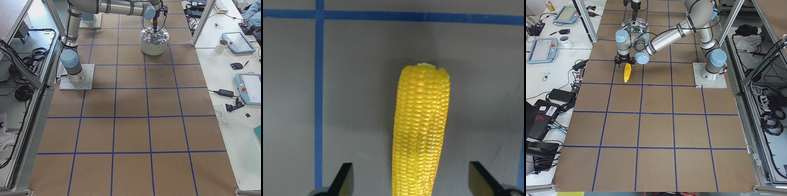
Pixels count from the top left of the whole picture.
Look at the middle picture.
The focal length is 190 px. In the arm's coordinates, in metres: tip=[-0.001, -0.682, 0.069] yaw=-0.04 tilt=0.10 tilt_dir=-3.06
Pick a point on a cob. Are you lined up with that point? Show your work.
Cob: at (420, 130)
Where the gripper would land: (409, 158)
Gap right in the picture ≈ 0.010 m
Gap up in the picture ≈ 0.026 m
Picture right, in the arm's axes = (cos(yaw), sin(yaw)) = (cos(-0.04), sin(-0.04)) = (0.999, -0.040)
Picture up, in the arm's axes = (-sin(yaw), cos(yaw)) = (0.040, 0.999)
Move = gap right × picture right + gap up × picture up = 0.010 × (0.999, -0.040) + 0.026 × (0.040, 0.999) = (0.011, 0.026) m
New position = tip + move = (-0.001, -0.682) + (0.011, 0.026) = (0.010, -0.656) m
Length of the move = √(0.011² + 0.026²) = 0.028 m
Lined up (within 0.02 m)? 0.028 ≥ 0.02, so no
